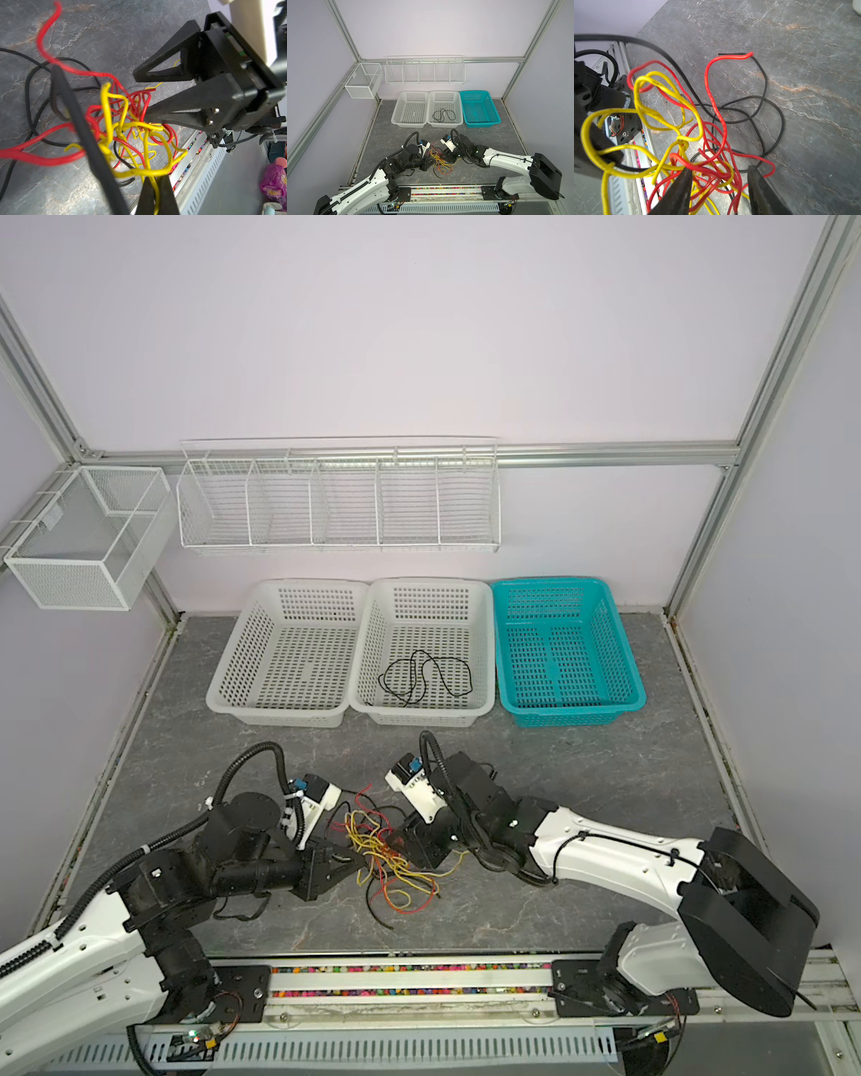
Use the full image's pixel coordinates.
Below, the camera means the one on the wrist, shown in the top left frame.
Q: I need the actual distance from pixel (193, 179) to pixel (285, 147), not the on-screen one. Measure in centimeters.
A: 64.2 cm
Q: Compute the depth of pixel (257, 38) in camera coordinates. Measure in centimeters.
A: 9.4 cm
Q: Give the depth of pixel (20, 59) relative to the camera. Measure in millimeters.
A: 176 mm
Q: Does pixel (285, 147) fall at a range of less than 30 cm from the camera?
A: Nope
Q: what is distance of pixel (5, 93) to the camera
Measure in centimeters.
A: 16.3 cm
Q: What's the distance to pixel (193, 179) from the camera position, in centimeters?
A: 31.2 cm
